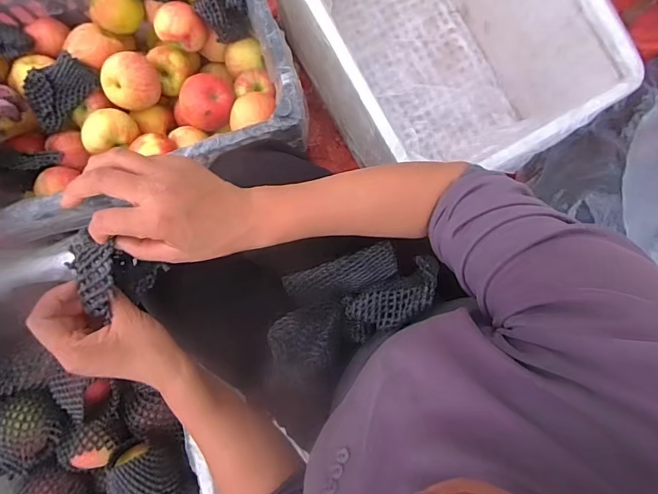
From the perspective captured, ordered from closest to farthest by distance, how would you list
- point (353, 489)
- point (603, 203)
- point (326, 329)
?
1. point (353, 489)
2. point (326, 329)
3. point (603, 203)

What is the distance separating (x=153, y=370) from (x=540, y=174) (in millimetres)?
668

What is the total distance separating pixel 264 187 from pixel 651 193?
511 mm

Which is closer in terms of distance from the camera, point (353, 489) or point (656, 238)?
point (353, 489)

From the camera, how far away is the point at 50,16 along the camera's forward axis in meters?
0.656

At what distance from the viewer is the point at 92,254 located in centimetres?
33.1

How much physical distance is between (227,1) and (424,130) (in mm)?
416

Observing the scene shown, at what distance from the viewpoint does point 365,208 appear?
0.380 m

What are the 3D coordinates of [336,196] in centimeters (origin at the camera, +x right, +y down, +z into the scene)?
(0.7, -4.5, 36.9)

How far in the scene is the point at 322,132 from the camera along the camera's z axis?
2.708 ft

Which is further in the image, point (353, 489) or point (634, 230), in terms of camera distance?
point (634, 230)

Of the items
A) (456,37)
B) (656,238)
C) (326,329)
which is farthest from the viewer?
(456,37)

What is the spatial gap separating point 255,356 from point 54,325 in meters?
0.207

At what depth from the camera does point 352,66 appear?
53.6cm

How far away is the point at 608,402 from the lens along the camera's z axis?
194 mm

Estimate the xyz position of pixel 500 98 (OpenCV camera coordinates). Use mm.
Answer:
(331, -287, 797)

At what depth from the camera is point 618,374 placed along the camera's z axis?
0.195 meters

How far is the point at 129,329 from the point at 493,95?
0.759 meters

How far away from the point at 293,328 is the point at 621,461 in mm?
304

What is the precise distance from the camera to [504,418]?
22.3cm

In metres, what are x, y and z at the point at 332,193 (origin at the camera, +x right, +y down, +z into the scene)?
(0.003, -0.047, 0.367)

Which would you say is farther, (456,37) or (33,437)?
(456,37)

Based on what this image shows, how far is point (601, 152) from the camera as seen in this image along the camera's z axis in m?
0.679
